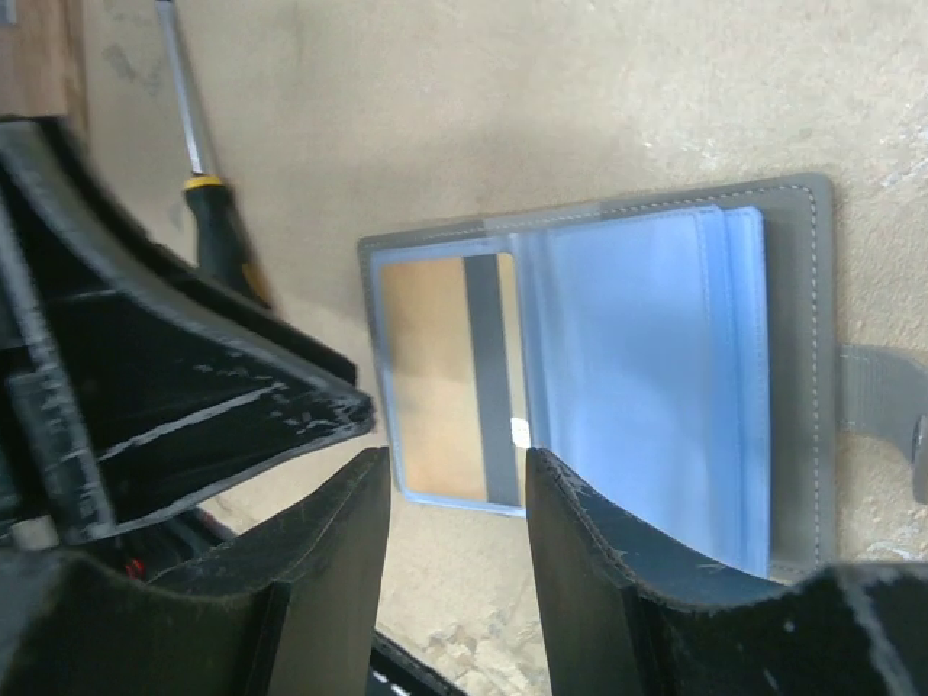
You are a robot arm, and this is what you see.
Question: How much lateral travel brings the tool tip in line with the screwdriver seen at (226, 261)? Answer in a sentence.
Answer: The TCP must translate sideways to align with the screwdriver seen at (226, 261), by 10.7 cm left.

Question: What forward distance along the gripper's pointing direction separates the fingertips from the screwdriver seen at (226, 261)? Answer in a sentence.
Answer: The axial distance from the jaws to the screwdriver seen at (226, 261) is 14.9 cm.

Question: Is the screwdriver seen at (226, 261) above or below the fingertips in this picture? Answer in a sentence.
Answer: The screwdriver seen at (226, 261) appears above the fingertips in the picture.

